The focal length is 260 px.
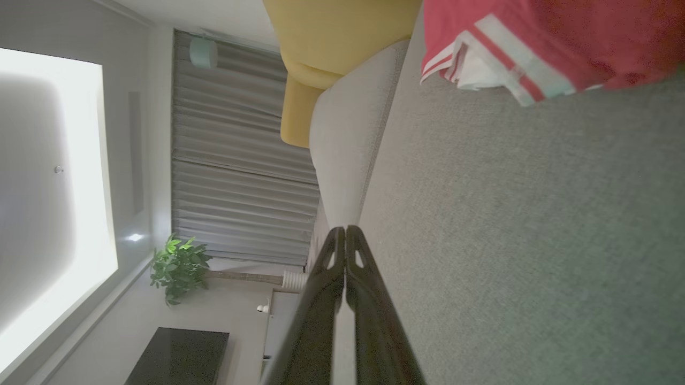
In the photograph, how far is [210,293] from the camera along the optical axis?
11.048ft

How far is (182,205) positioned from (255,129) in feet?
4.93

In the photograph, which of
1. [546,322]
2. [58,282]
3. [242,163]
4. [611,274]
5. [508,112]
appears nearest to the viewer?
[611,274]

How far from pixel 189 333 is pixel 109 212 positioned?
5.217ft

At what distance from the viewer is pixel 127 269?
3.31 meters

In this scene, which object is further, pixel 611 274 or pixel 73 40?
pixel 73 40

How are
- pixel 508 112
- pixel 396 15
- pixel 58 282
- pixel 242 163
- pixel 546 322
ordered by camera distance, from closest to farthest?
pixel 546 322
pixel 508 112
pixel 396 15
pixel 58 282
pixel 242 163

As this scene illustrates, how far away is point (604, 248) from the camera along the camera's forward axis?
104 mm

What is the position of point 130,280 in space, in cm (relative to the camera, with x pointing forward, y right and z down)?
(319.7, -261.6, 82.6)

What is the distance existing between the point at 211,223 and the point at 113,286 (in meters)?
1.34

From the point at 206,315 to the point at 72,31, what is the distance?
2.89 meters

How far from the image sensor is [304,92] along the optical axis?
2.53m

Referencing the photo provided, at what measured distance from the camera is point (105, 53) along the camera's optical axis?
232.2 centimetres

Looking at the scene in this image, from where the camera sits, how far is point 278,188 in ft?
12.40

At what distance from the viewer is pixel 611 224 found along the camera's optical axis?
0.337 feet

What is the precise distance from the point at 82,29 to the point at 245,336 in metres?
3.17

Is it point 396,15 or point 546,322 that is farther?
point 396,15

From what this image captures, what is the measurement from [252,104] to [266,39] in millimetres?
955

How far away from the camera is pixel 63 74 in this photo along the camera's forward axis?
2.08 m

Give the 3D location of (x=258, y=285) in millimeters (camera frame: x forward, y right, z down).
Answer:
(3682, -1179, 993)

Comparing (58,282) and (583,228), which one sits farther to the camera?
(58,282)

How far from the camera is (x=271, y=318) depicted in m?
2.73

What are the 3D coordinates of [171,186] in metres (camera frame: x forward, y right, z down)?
(3.544, -2.316, -0.378)
